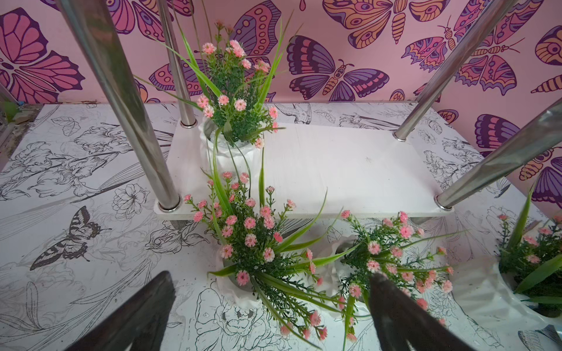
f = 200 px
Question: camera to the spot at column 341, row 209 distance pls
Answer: 0.311 m

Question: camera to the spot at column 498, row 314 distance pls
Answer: 0.300 m

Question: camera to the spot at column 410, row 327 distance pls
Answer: 0.073 m

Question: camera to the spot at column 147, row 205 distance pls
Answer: 0.334 m

